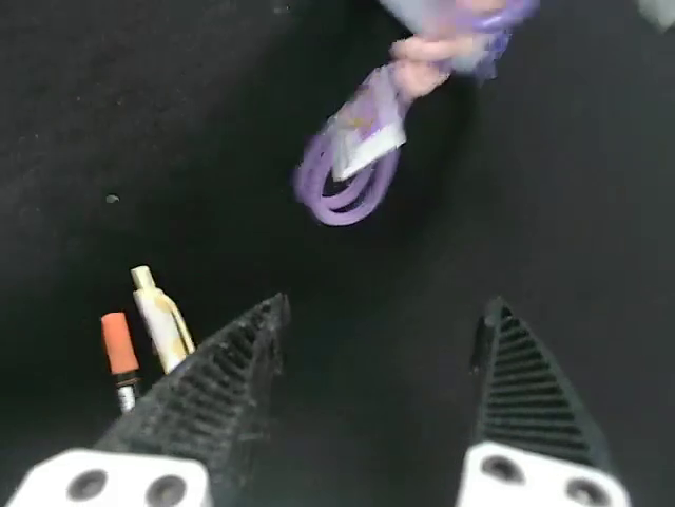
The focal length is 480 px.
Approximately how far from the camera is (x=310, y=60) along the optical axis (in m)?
0.276

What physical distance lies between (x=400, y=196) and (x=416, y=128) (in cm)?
4.5

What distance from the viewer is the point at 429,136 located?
0.282 meters

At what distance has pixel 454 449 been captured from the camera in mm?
238

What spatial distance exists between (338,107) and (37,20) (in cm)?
16.2

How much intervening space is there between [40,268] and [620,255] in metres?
0.315

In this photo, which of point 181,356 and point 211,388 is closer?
point 211,388

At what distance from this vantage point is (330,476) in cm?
22.2

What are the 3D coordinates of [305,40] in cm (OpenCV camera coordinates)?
(-1.5, -12.0, 27.9)

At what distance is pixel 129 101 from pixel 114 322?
0.370ft

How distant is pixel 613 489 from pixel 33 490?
0.086 m

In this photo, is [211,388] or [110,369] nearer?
[211,388]

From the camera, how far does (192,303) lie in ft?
0.746

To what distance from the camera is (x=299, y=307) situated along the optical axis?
238mm

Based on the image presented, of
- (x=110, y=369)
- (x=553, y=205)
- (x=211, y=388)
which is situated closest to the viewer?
(x=211, y=388)

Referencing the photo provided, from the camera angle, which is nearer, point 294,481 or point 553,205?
point 294,481

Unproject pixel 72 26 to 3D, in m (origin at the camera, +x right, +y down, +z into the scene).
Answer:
(-0.135, -0.115, 0.250)

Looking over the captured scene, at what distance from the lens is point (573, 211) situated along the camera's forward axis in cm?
29.1

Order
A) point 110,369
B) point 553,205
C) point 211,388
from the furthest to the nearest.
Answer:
point 553,205 → point 110,369 → point 211,388

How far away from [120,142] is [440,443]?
0.218 metres

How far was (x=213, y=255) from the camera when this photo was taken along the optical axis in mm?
235

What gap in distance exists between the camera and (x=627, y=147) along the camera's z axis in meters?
0.314

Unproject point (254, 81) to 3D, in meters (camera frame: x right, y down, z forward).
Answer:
(-0.043, -0.091, 0.265)
